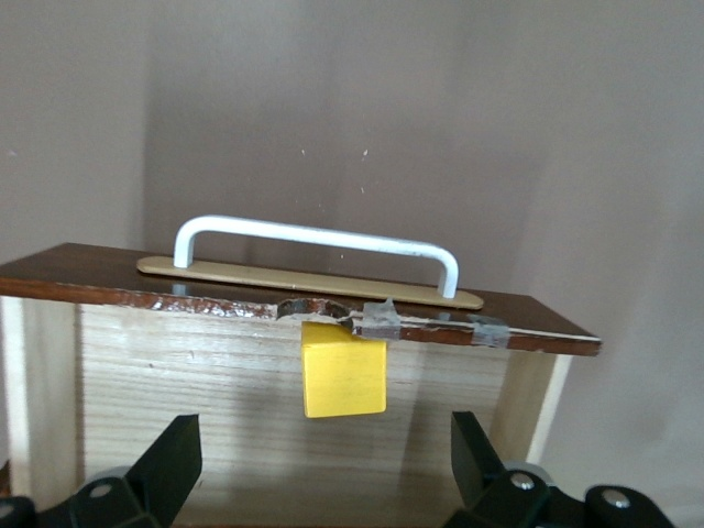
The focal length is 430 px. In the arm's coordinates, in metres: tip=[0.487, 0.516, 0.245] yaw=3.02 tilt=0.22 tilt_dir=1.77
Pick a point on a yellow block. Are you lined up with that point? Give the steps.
Yellow block: pixel (343, 363)
Spot straight below the gripper: (324, 330)
Offset right in the picture ~ 0.010 m
Offset up in the picture ~ -0.018 m
Picture right, in the arm's axes = (cos(yaw), sin(yaw)) = (cos(3.02), sin(3.02)) = (-0.993, 0.121)
Picture up, in the arm's axes = (-sin(yaw), cos(yaw)) = (-0.121, -0.993)
Move = offset right * picture right + offset up * picture up = 0.010 * (-0.993, 0.121) + (-0.018) * (-0.121, -0.993) = (-0.008, 0.019) m
New position = tip + move = (0.487, 0.516) + (-0.008, 0.019) = (0.479, 0.535) m
Distance to move = sqrt((-0.008)**2 + 0.019**2) = 0.021 m
Lined up (within 0.02 m)? 0.021 >= 0.02, so no
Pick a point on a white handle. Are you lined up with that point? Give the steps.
White handle: pixel (221, 224)
Spot straight below the gripper: (324, 330)
Offset right in the picture ~ -0.054 m
Offset up in the picture ~ 0.056 m
Picture right, in the arm's axes = (cos(yaw), sin(yaw)) = (cos(3.02), sin(3.02)) = (-0.993, 0.121)
Picture up, in the arm's axes = (-sin(yaw), cos(yaw)) = (-0.121, -0.993)
Move = offset right * picture right + offset up * picture up = -0.054 * (-0.993, 0.121) + 0.056 * (-0.121, -0.993) = (0.047, -0.062) m
New position = tip + move = (0.487, 0.516) + (0.047, -0.062) = (0.534, 0.454) m
Distance to move = sqrt(0.047**2 + (-0.062)**2) = 0.078 m
Lined up (within 0.02 m)? 0.078 >= 0.02, so no
